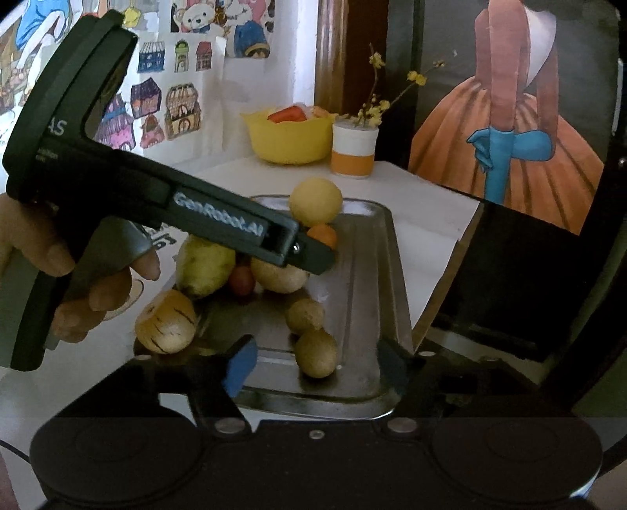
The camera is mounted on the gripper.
| Euclidean the surface at (264, 280)–the surface at (553, 146) (inches) | 32.6 |
| the surface at (264, 280) distance to camera (inches) | 9.2 |
| the surface at (417, 168) depth estimate (inches) | 31.4 |
| the surface at (227, 101) or the surface at (355, 102) in front | surface at (227, 101) |
| depth of the surface at (553, 146) (inches) | 21.4 |
